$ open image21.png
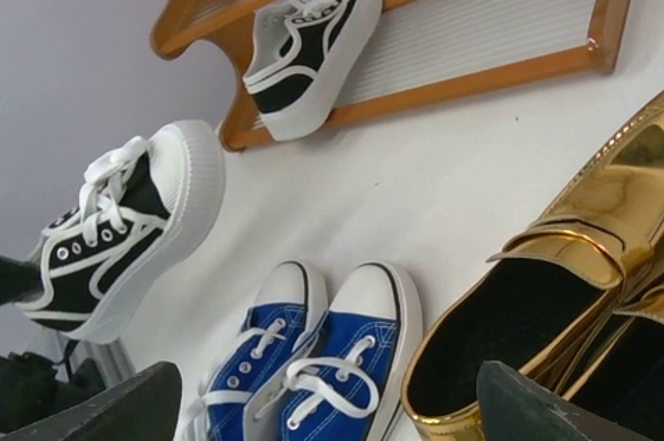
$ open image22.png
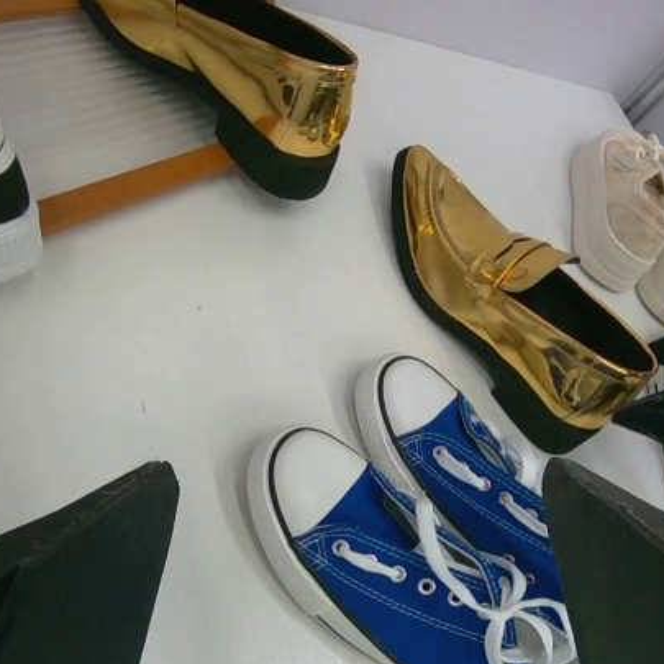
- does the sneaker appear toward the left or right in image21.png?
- left
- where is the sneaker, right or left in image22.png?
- right
